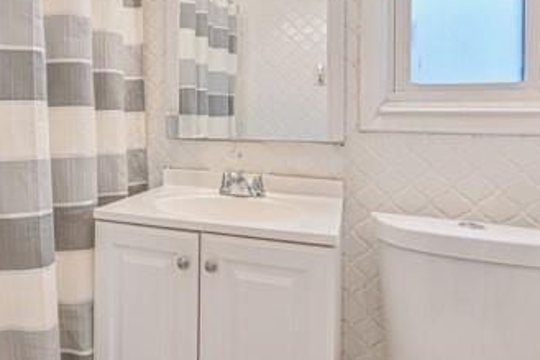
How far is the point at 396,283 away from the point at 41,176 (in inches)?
37.2

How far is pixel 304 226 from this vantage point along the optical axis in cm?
124

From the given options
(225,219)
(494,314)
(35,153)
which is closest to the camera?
(35,153)

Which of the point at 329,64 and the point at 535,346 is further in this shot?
the point at 329,64

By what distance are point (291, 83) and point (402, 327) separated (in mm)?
774

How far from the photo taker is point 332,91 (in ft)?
5.00

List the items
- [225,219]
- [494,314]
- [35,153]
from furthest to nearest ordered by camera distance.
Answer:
1. [225,219]
2. [494,314]
3. [35,153]

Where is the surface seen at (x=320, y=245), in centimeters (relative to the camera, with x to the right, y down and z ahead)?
(11, 15, 116)

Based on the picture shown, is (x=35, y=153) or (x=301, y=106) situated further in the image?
(x=301, y=106)

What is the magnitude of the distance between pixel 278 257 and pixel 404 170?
55 centimetres

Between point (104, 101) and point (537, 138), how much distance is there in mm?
1246

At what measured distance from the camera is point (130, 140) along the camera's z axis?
5.36 feet

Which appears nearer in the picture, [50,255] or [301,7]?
[50,255]

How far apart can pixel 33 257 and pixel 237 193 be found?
2.26 ft

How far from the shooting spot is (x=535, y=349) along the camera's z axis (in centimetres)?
126

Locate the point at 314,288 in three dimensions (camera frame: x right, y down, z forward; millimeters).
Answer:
(89, 246, 1171)

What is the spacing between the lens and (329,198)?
1.56m

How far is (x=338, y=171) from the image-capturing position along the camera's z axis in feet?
5.15

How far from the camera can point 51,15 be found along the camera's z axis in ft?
3.78

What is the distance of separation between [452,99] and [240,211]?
28.2 inches

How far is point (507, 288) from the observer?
125 centimetres

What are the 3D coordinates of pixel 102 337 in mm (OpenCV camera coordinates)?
(-490, 452, 1323)

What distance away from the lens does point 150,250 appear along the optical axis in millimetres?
1259
